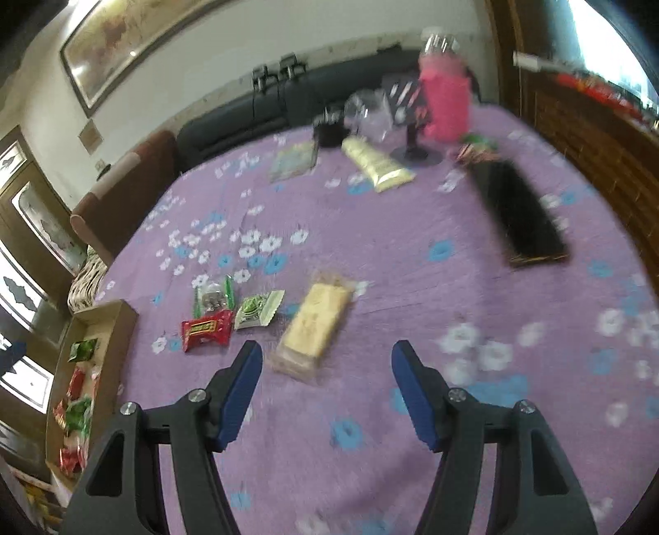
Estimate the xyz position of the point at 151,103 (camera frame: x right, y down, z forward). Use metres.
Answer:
(-1.292, -1.281, 1.169)

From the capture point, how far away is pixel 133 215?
1115mm

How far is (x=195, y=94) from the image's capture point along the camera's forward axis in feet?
3.878

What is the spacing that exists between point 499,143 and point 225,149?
1.439 metres

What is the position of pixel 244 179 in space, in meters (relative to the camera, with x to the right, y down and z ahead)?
(-0.156, -0.187, 0.432)

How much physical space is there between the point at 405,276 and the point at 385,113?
0.308m

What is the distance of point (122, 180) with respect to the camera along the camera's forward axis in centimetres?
101.5

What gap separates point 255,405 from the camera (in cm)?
17.2

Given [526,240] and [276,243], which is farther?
[276,243]

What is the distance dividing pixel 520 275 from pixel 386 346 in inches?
5.04

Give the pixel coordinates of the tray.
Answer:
[123, 319]

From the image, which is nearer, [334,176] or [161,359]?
[161,359]

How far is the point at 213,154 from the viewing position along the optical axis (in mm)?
1295

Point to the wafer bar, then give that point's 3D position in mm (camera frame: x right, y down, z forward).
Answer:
[315,325], at (-9, 36, 192)

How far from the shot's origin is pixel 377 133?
0.381 m

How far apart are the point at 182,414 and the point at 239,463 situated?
0.127m

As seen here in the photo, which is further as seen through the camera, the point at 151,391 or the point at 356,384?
the point at 151,391

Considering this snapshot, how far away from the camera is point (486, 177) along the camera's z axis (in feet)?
0.751

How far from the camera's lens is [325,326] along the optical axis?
0.189m
